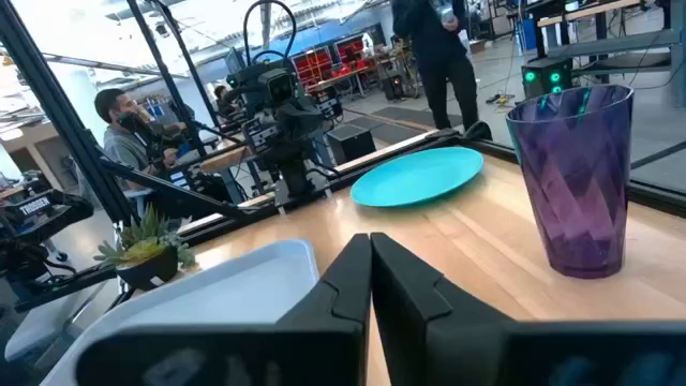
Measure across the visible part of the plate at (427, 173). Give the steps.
Real span ≈ 24.8 cm
Edges: (352, 195), (482, 159)
Span in pixels = √((482 - 352)² + (195 - 159)²) = 135 px
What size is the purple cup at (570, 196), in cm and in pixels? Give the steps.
Real span ≈ 17.5 cm
Edges: (570, 89), (570, 276)
Span in pixels = 276 - 89 = 187 px
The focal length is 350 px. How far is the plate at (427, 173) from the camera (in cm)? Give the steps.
Depth = focal length × real span / span in pixels = 350 × 24.8 / 135 = 64.3 cm
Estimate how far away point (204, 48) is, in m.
4.594
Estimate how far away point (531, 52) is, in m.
4.034
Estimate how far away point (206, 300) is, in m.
0.515
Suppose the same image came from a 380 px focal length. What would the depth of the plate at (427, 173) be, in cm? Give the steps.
Depth = focal length × real span / span in pixels = 380 × 24.8 / 135 = 69.8 cm
